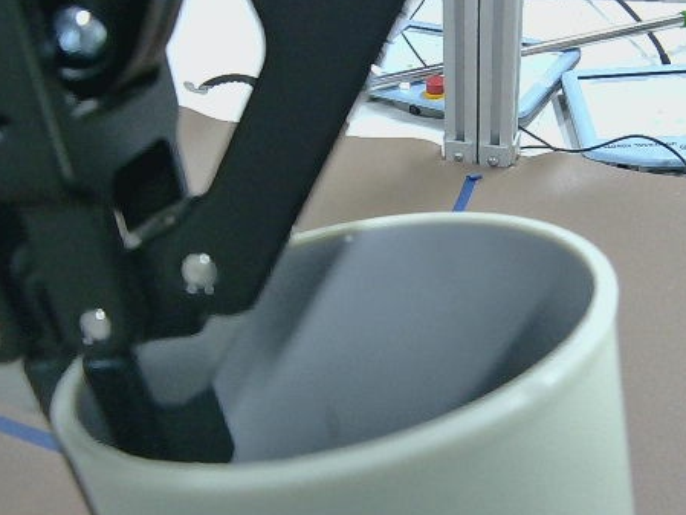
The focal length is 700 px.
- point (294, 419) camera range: 6.3 in
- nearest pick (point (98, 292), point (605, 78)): point (98, 292)
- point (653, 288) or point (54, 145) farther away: point (653, 288)
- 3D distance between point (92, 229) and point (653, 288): 19.3 in
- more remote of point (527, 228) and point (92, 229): point (527, 228)
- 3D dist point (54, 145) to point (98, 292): 0.9 in
